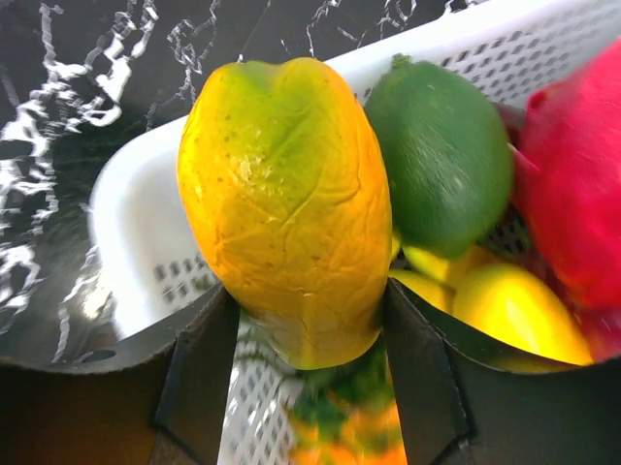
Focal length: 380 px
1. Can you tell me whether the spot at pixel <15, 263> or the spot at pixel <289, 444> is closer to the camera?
The spot at pixel <289, 444>.
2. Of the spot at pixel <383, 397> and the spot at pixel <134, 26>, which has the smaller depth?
The spot at pixel <383, 397>.
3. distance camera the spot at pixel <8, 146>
0.248 m.
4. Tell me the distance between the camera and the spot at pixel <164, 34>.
0.263 m.
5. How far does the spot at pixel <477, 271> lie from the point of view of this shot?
0.180 m.
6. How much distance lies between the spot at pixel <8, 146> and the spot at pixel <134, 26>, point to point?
0.117 m.
